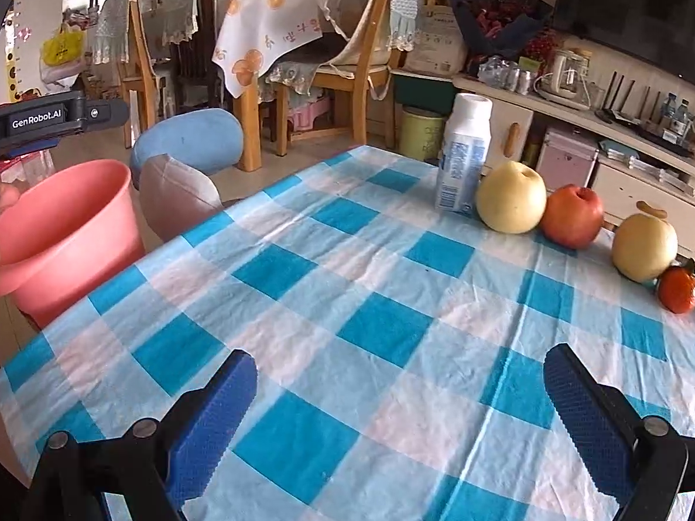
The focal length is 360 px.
Suppose someone rolled the red apple directly at the white bottle near 463,154. Would it head toward the left or right of the photo? left
With the origin at the white bottle near 463,154 and x increasing to the left in the image, is the red apple's x coordinate positive or negative? negative
Which side edge of the image, left or right, would the yellow pear reach if pushed sideways along the longest route out? left
